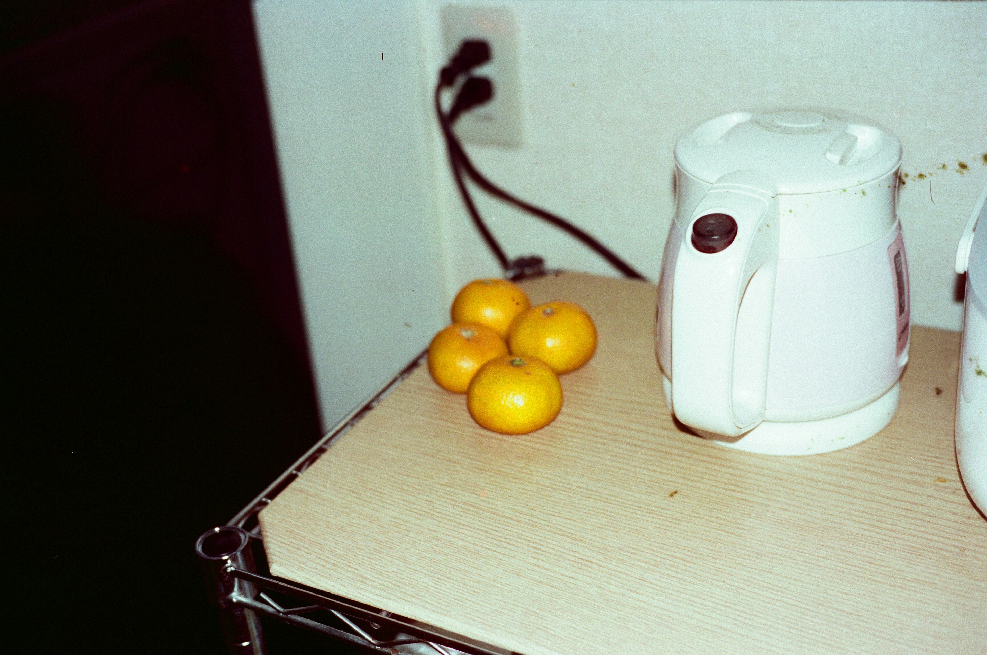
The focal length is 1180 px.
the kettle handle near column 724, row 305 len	0.15 meters
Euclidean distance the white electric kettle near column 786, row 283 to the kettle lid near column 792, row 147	0.08 meters
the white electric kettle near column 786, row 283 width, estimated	0.15 meters
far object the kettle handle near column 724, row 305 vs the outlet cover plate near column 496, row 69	The outlet cover plate
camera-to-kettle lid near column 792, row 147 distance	0.72 meters
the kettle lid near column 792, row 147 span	0.14 meters
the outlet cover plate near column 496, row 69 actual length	0.12 meters
